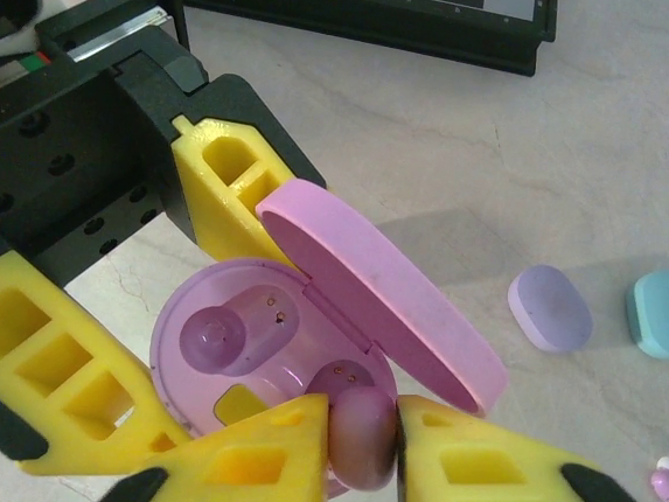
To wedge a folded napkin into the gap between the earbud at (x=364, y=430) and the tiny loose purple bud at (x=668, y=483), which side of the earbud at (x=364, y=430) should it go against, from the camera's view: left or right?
Right.

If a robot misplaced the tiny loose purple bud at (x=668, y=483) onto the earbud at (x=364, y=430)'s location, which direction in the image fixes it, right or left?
Right.

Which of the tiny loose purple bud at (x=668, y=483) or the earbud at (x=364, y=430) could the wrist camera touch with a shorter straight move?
The earbud.

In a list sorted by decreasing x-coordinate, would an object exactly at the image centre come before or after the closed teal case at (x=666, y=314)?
After.

